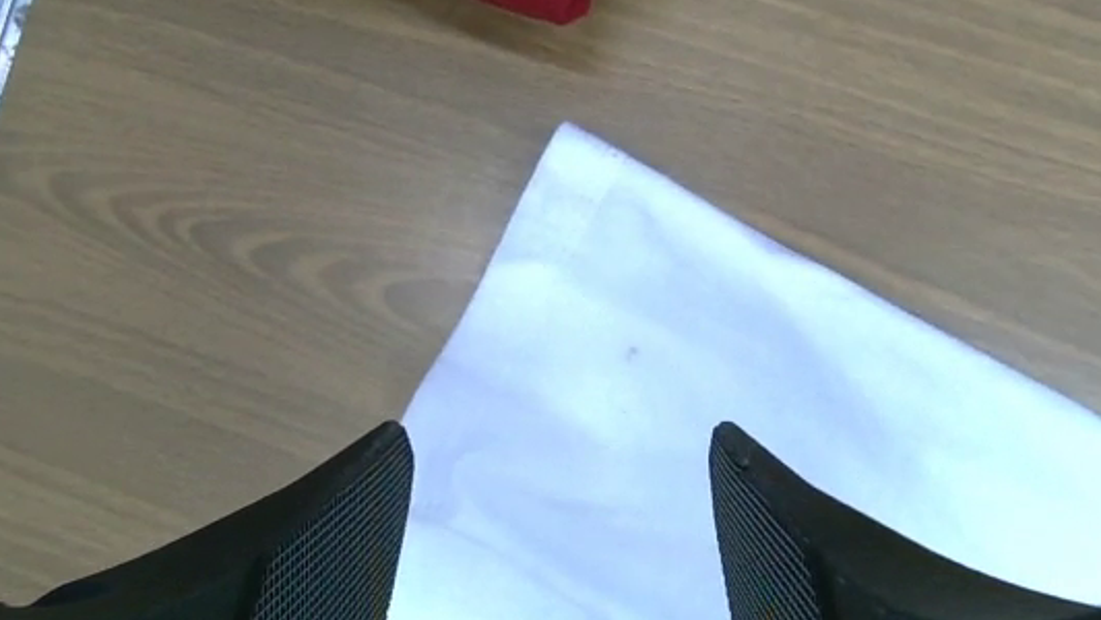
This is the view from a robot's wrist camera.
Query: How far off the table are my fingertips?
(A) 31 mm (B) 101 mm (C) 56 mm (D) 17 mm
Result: (B)
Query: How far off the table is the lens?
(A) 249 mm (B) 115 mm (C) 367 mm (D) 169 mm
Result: (A)
